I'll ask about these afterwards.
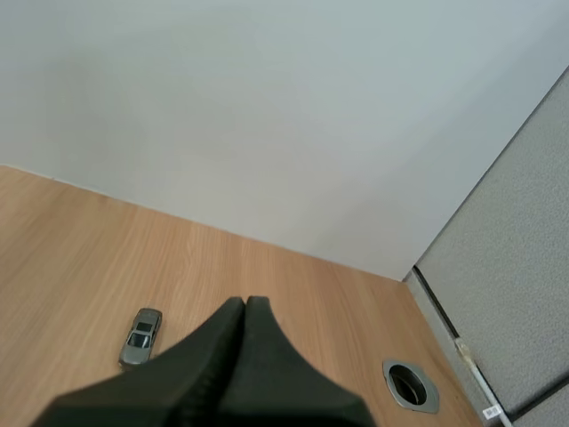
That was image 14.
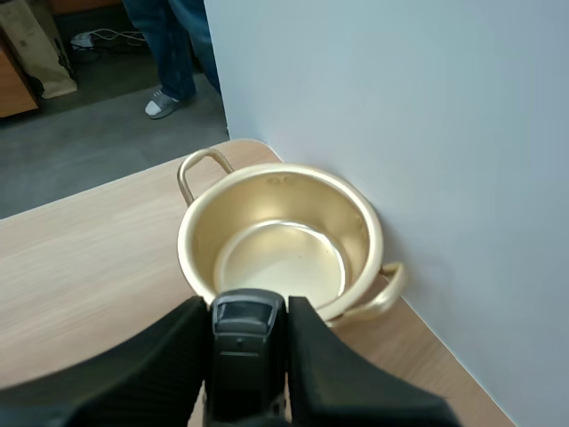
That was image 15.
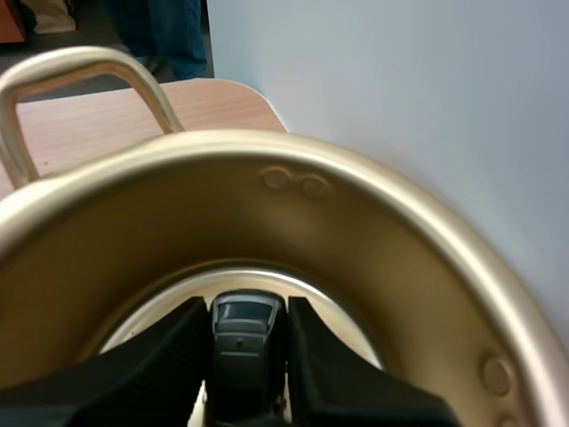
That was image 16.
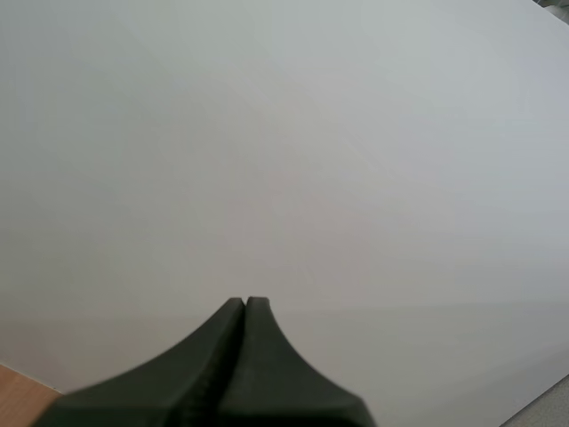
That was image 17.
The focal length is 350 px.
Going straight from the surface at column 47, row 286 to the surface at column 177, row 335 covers 199 millimetres.
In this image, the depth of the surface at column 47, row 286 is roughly 490 millimetres.
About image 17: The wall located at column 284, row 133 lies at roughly 377 millimetres from the camera.
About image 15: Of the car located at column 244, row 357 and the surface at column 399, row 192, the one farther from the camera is the surface at column 399, row 192.
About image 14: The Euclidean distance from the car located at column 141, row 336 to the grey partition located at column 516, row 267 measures 481 millimetres.
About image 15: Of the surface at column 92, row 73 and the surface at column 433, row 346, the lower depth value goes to the surface at column 433, row 346.
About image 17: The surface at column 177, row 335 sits 498 millimetres from the camera.
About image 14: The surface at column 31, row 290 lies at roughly 346 millimetres from the camera.
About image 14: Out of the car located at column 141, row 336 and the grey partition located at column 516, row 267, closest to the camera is the car.
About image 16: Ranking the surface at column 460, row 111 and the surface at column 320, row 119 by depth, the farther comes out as the surface at column 320, row 119.
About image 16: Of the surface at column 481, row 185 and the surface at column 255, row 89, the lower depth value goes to the surface at column 481, row 185.
